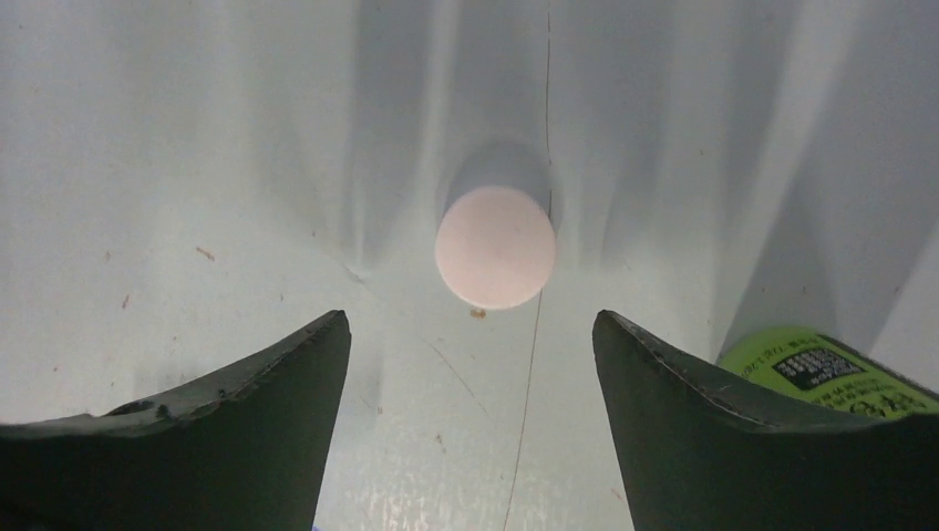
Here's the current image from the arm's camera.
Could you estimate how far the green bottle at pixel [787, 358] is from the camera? 14.5 cm.
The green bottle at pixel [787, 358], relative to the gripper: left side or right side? Right.
